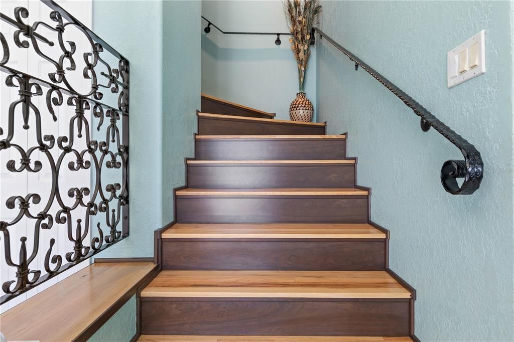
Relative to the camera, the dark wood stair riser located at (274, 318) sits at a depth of 1.124 meters.
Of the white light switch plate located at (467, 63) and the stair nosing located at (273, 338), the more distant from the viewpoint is the stair nosing.
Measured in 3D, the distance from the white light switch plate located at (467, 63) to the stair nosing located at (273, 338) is 0.958 meters.
